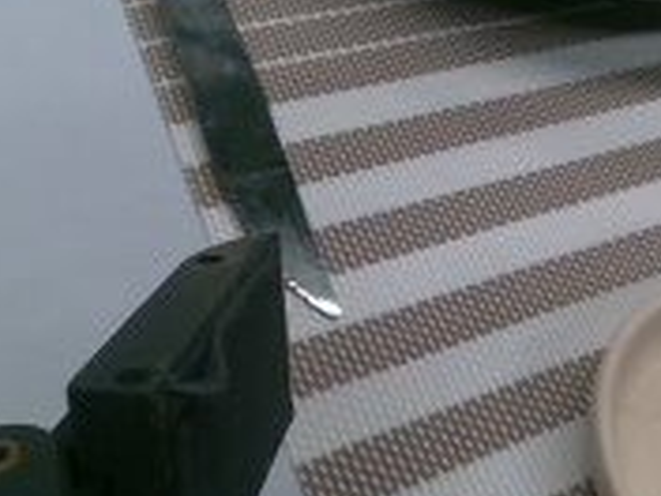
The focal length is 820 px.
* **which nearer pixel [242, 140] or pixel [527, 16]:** Pixel [242, 140]
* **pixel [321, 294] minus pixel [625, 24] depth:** -5.3 centimeters
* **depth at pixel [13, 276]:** 16.1 centimeters
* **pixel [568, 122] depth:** 19.6 centimeters
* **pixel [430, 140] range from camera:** 18.8 centimeters
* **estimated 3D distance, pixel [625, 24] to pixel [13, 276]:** 16.4 centimeters
